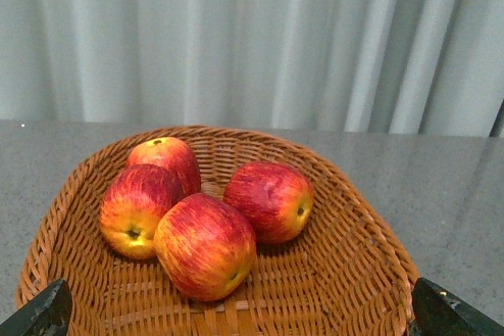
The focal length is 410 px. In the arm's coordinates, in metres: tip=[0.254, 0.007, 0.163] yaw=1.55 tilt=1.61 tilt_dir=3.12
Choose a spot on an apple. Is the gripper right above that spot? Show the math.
Apple: at (204, 240)
Going straight down, the gripper lands: below the image
Offset right in the image: about -0.002 m
Offset up in the image: about 0.139 m
Image right, in the arm's axes = (cos(yaw), sin(yaw)) = (cos(1.55), sin(1.55)) = (0.021, 1.000)
Image up, in the arm's axes = (-sin(yaw), cos(yaw)) = (-1.000, 0.021)
Move = offset right * image right + offset up * image up = -0.002 * (0.021, 1.000) + 0.139 * (-1.000, 0.021) = (-0.139, 0.001) m
Goal = tip + move = (0.254, 0.007) + (-0.139, 0.001) = (0.115, 0.008) m
Length of the move = sqrt((-0.139)^2 + 0.001^2) = 0.139 m
Lined up (within 0.02 m)? 0.139 >= 0.02, so no
